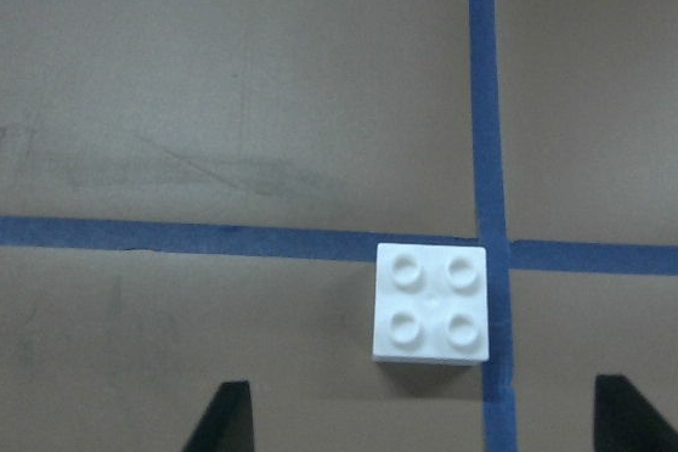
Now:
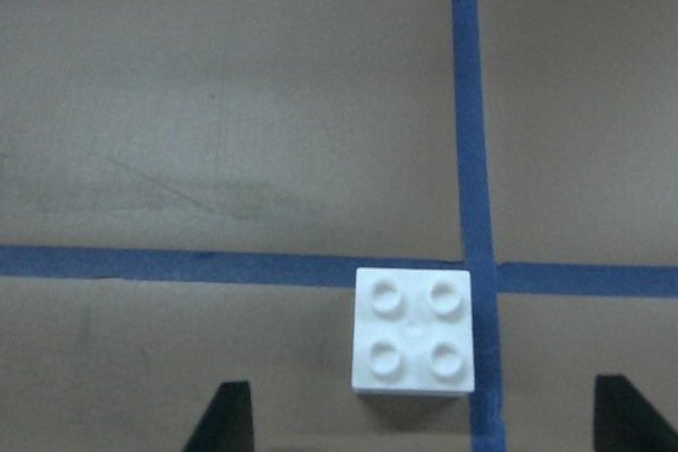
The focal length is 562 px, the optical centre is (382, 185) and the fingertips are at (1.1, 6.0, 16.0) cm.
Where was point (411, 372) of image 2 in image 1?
[429, 342]
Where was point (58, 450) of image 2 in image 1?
[93, 411]
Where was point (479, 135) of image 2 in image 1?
[494, 116]
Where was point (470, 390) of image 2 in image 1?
[485, 359]
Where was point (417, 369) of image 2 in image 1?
[435, 339]
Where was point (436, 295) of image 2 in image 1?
[454, 270]
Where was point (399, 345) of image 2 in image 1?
[418, 316]
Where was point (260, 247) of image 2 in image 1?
[283, 222]
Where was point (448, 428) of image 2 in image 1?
[462, 394]
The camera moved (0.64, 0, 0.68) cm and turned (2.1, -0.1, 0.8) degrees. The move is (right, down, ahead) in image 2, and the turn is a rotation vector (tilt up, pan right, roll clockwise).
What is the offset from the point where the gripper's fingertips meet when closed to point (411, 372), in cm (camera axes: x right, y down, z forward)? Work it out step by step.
Match in image 1: (429, 342)
Lens distortion: small
Without the rotation = (429, 342) rotated by (-2.1, 0.1, -0.8) degrees = (433, 364)
Shift in x = 433 − 411 = 22 px
Pixels from centre = 433 − 382 = 51 px
Depth = (focal length × move right − pixels from centre × move ahead) / shift = (562 × 0.64 − 51 × 0.68) / 22 = (359.68 − 34.68) / 22 = 325 / 22 = 14.8 cm
Right of the camera = (x − centre x) × depth / focal length = (411 − 382) × 14.8 / 562 = 0.8 cm
Down from the camera = (y − centre y) × depth / focal length = (372 − 185) × 14.8 / 562 = 4.9 cm
From the fingertips = (right, down, depth) − fingertips = (0.8, 4.9, 14.8) − (1.1, 6.0, 16.0) = (-0.3, -1.1, -1.2) cm
Between the fingers? maybe
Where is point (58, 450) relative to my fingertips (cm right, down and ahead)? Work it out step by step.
Match in image 1: (93, 411)
Lens distortion: small
Without the rotation = (93, 411) rotated by (-2.1, 0.1, -0.8) degrees = (93, 439)
Shift in x = 93 − 58 = 35 px
Pixels from centre = 93 − 382 = -289 px
Depth = (focal length × move right − pixels from centre × move ahead) / shift = (562 × 0.64 − (-289) × 0.68) / 35 = (359.68 − (-196.52)) / 35 = 556.2 / 35 = 15.9 cm
Right of the camera = (x − centre x) × depth / focal length = (58 − 382) × 15.9 / 562 = -9.2 cm
Down from the camera = (y − centre y) × depth / focal length = (450 − 185) × 15.9 / 562 = 7.5 cm
From the fingertips = (right, down, depth) − fingertips = (-9.2, 7.5, 15.9) − (1.1, 6.0, 16.0) = (-10.3, 1.5, -0.1) cm
Between the fingers? no
